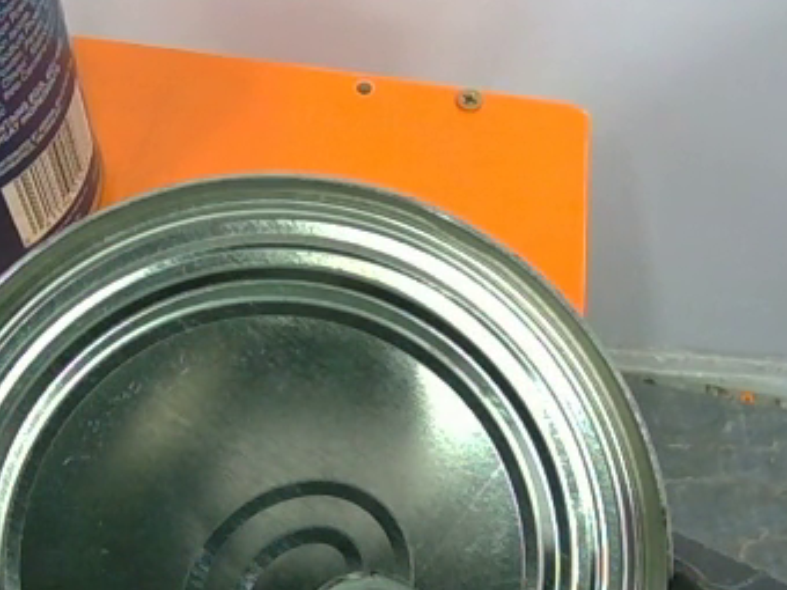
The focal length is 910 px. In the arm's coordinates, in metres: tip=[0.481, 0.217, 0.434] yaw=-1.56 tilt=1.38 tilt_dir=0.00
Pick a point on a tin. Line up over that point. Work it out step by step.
Tin: pixel (269, 540)
Spot straight below the gripper: (275, 495)
Error right in the picture ≈ 0.000 m
Error up in the picture ≈ -0.024 m
Picture right, in the arm's axes = (cos(yaw), sin(yaw)) = (cos(-1.56), sin(-1.56)) = (0.011, -1.000)
Picture up, in the arm's axes = (-sin(yaw), cos(yaw)) = (1.000, 0.011)
Move = error right · picture right + error up · picture up = 0.000 · (0.011, -1.000) + (-0.024) · (1.000, 0.011) = (-0.024, 0.000) m
New position = tip + move = (0.481, 0.217) + (-0.024, 0.000) = (0.457, 0.217) m
Distance to move = √((-0.024)² + 0.000²) = 0.024 m
Lined up before moving (within 0.02 m)? 0.024 ≥ 0.02, so no
